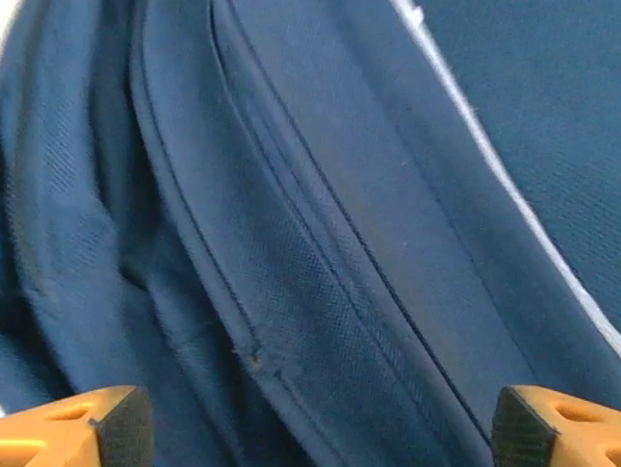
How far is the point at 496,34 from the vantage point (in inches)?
6.68

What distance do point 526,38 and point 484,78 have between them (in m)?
0.021

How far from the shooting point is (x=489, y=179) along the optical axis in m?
0.150

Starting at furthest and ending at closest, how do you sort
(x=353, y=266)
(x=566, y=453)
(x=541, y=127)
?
1. (x=541, y=127)
2. (x=353, y=266)
3. (x=566, y=453)

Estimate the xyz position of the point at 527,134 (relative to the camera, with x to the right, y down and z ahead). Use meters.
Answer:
(0.066, -0.030, 0.165)

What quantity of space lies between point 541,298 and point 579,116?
0.063 meters

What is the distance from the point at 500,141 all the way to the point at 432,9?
0.045m

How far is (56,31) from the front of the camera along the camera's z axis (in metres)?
0.138

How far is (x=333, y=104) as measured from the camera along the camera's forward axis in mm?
143

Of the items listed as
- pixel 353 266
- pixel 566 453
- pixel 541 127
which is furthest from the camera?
pixel 541 127

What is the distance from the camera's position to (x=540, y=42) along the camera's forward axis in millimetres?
172

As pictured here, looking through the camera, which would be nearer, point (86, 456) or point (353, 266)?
point (86, 456)

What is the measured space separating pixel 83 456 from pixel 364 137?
0.100 meters

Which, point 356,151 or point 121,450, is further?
point 356,151

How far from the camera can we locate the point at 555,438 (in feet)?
0.238

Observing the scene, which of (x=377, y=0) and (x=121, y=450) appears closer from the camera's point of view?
(x=121, y=450)

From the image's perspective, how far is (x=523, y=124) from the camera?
0.166 m

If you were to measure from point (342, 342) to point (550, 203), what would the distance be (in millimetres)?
76

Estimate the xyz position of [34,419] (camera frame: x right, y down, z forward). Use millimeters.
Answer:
(-39, 26, 79)

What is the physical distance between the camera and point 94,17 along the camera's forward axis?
0.141m

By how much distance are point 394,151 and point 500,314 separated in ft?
0.170

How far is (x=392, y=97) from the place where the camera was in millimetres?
148

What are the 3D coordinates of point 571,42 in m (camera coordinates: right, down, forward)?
(0.084, -0.062, 0.175)
